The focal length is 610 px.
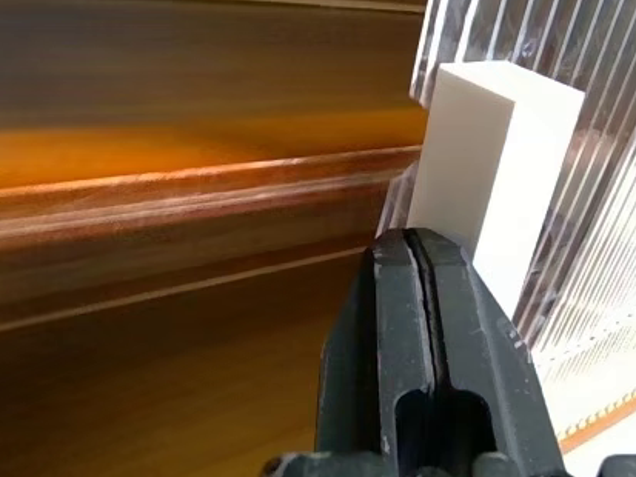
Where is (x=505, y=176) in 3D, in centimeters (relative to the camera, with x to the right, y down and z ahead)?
(3.1, -1.0, 9.7)

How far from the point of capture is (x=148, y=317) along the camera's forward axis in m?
0.134

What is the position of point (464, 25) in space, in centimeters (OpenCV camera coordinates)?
(2.7, -4.0, 11.0)

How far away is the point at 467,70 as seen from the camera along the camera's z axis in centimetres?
10.4

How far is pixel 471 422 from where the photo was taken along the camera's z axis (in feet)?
0.224

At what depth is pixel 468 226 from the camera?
102 mm

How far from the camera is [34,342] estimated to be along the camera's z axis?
0.399 ft

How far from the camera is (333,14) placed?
0.135 m

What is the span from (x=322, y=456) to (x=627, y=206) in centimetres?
14.7

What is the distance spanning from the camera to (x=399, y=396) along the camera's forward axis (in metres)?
0.067

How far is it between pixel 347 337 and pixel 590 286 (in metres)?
0.132

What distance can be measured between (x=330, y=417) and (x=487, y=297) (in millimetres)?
27

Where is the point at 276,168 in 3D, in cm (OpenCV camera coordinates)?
(-1.0, -1.7, 14.5)

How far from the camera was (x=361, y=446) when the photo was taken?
64mm

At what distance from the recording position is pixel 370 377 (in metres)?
0.069

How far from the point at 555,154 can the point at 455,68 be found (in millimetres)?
23

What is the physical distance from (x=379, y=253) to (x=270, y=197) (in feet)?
0.199
